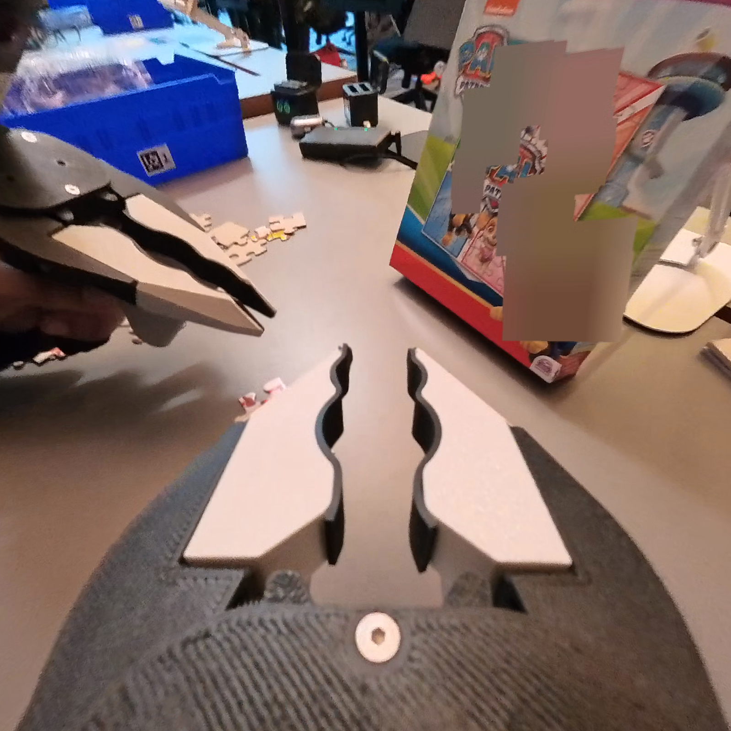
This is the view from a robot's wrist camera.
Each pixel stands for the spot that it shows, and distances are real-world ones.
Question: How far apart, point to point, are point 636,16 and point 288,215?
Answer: 35.4 cm

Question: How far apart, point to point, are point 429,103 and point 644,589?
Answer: 354.9 cm

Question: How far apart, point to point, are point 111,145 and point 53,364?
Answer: 33.3 cm

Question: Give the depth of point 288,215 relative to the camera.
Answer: 45.4 cm

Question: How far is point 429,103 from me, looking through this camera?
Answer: 291.6 cm

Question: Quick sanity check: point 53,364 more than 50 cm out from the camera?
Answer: No

